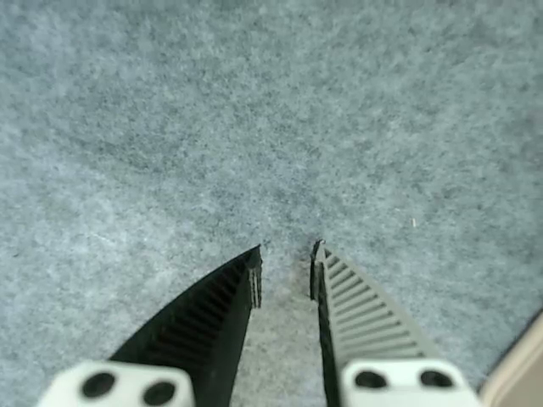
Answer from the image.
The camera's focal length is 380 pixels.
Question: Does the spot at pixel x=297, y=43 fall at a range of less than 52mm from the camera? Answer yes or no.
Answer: No

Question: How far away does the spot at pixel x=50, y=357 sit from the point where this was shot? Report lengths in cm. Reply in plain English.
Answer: The depth of the spot at pixel x=50, y=357 is 14.4cm.

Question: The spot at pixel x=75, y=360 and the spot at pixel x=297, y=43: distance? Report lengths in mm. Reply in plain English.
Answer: The estimated distance from the spot at pixel x=297, y=43 to the spot at pixel x=75, y=360 is 136mm.

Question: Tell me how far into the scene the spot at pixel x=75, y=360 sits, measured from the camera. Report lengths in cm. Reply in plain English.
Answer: The distance from the camera to the spot at pixel x=75, y=360 is 14.5cm.

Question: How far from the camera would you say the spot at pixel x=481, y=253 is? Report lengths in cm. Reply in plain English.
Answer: The range from the camera to the spot at pixel x=481, y=253 is 12.5cm.

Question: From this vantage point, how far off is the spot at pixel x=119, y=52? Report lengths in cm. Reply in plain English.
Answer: The depth of the spot at pixel x=119, y=52 is 10.8cm.

